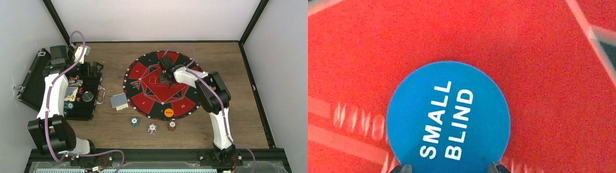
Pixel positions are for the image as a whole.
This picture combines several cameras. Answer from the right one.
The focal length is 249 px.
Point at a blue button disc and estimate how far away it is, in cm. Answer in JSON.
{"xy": [447, 122], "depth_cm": 9.4}
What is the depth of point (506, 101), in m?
0.102
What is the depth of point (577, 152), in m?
0.100
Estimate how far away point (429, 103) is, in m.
0.094
